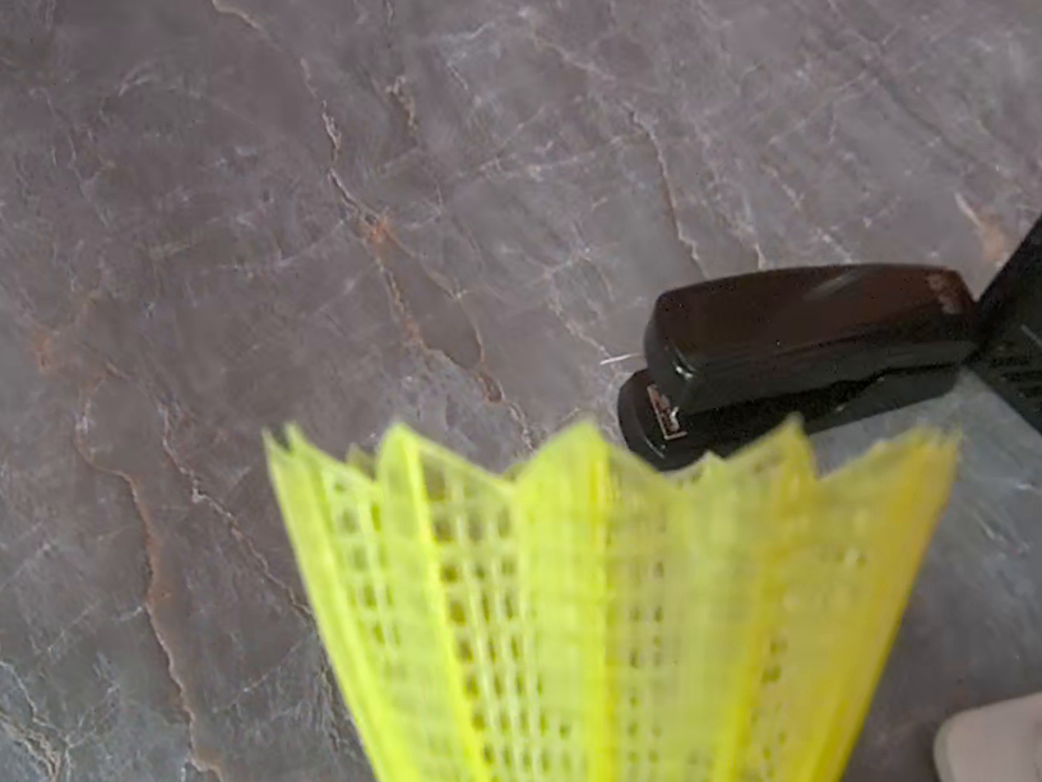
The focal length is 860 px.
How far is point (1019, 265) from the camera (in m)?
0.244
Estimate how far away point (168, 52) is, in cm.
29.9
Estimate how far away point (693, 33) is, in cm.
32.4
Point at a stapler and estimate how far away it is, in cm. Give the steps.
Position in the image: (806, 352)
Edge pixels: (620, 393), (973, 299)
Size in pixels = √((973 − 620)² + (393 − 299)²) = 365 px
True size ≈ 10.5 cm
Distance from the camera = focal length × true size / size in pixels = 860 × 10.5 / 365 = 24.7 cm
